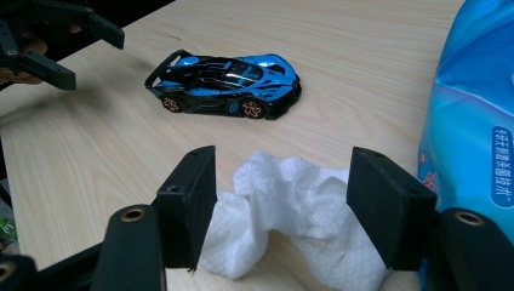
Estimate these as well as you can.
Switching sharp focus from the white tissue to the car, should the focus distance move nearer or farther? farther
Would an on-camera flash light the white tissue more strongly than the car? yes
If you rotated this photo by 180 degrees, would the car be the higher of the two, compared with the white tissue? no
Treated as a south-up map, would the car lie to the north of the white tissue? no
